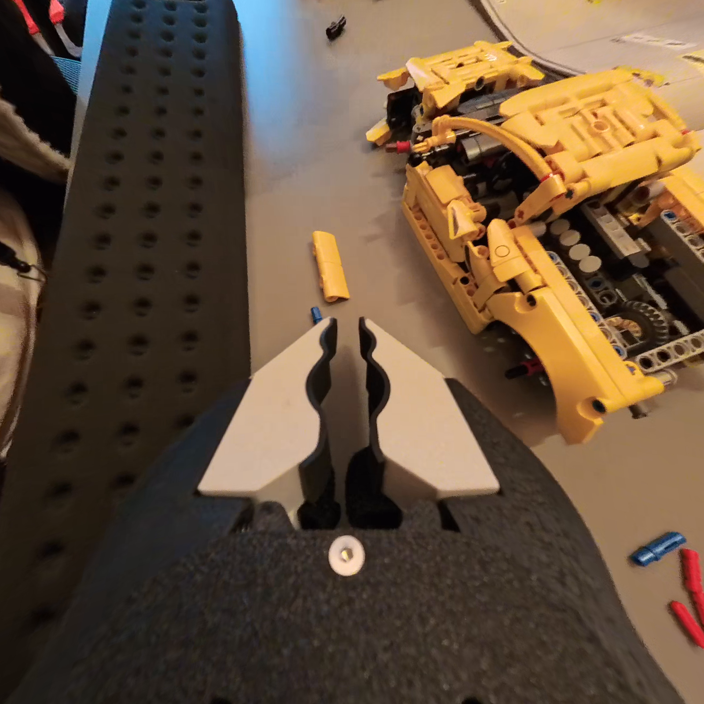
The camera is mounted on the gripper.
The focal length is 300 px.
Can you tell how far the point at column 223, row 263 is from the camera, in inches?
It's 6.7 inches away.
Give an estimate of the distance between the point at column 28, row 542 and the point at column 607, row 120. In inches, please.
Straight line: 11.6 inches.
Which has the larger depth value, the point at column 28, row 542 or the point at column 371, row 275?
It's the point at column 371, row 275.
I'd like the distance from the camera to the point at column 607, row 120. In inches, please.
Around 5.1 inches.
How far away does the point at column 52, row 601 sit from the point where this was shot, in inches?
4.3 inches or so.
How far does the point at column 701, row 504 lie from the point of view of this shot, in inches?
5.4 inches, roughly.
